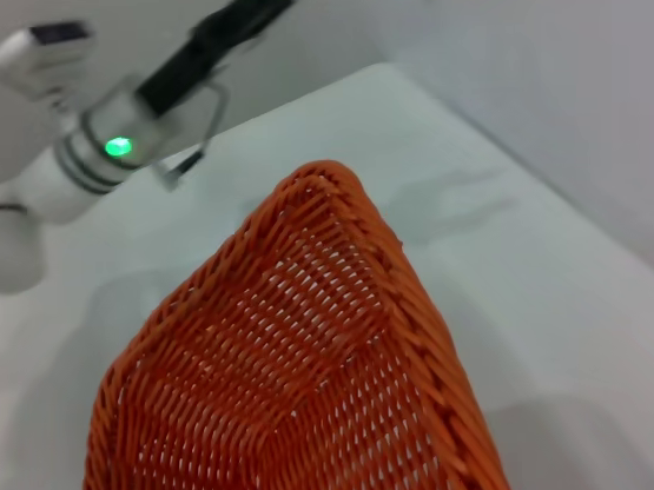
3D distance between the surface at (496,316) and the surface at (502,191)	147 mm.
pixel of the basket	(299,399)
